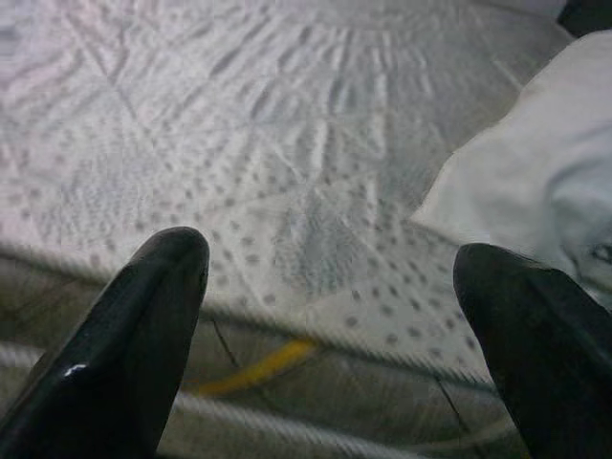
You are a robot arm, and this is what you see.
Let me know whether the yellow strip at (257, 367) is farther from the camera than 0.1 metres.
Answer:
Yes.
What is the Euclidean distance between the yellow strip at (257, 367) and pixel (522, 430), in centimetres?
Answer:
18.1 centimetres.
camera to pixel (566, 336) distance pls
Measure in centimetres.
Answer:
6.1 centimetres.
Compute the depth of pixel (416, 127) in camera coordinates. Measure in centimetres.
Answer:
46.6 centimetres.
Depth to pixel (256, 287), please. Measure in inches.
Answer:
9.7 inches.
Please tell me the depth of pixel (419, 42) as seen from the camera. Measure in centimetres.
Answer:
74.0 centimetres.
